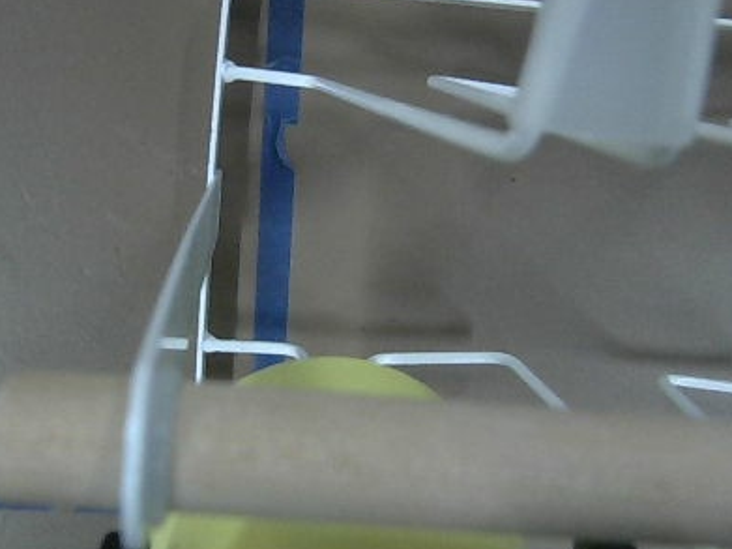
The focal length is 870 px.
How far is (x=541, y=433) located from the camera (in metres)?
0.09

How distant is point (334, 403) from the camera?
0.09 metres

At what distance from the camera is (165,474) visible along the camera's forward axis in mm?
84

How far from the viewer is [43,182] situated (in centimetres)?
24.8

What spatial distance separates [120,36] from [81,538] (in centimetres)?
15.6

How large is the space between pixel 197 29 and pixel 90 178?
53 millimetres

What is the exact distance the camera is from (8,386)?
0.281 ft

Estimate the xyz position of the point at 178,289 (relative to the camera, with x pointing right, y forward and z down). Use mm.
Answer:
(-56, 255, 4)

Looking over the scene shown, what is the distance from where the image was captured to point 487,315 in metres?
0.27

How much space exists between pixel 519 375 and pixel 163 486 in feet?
0.66

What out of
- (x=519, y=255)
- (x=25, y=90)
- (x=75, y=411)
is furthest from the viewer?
(x=519, y=255)

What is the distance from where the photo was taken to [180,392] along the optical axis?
0.09m

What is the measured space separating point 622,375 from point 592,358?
1.1cm

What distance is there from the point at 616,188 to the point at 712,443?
0.18 m

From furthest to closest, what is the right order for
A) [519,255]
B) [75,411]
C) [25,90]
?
[519,255], [25,90], [75,411]

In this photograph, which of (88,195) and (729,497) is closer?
(729,497)

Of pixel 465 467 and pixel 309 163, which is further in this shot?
pixel 309 163

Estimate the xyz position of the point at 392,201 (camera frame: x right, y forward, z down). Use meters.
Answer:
(0.008, 0.259, -0.022)

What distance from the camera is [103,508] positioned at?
0.285 feet

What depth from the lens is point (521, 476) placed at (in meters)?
0.09

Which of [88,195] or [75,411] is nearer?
[75,411]

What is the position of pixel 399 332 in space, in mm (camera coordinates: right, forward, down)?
(10, 268, 18)
